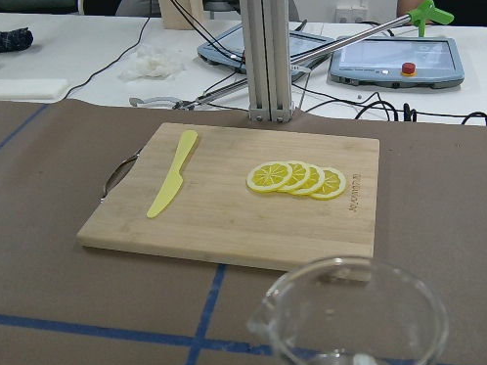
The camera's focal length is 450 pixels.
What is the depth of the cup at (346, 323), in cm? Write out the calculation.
Physical size ≈ 18.8 cm
Edge pixels: (247, 323), (447, 323)
Size in the image = 447 - 247 = 200 px
Distance = focal length × physical size / size in the image = 450 × 18.8 / 200 = 42.3 cm
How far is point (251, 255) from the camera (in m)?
0.48
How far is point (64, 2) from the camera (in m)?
2.31
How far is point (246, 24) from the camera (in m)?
0.62
